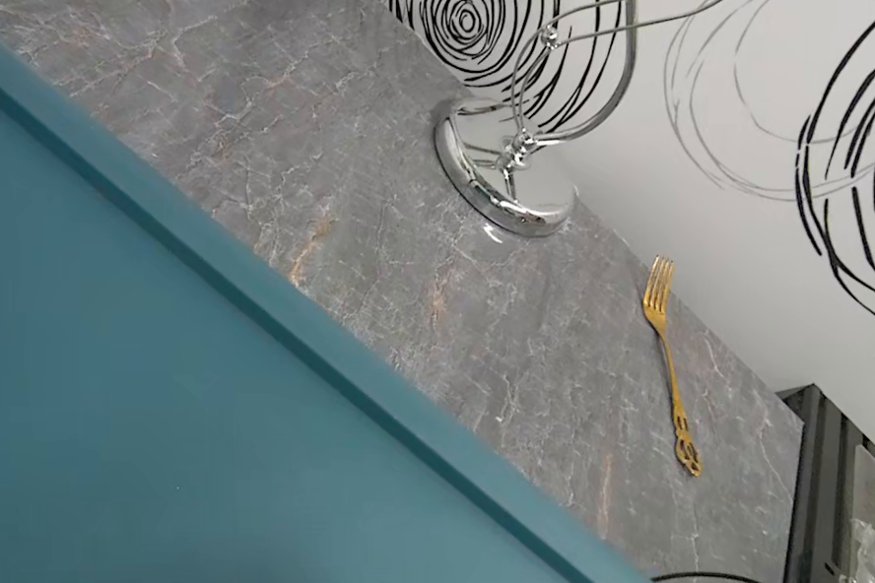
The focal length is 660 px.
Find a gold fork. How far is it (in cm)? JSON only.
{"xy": [660, 269], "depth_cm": 63.1}
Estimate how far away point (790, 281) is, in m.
0.664
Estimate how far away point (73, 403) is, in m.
0.110
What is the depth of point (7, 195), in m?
0.123
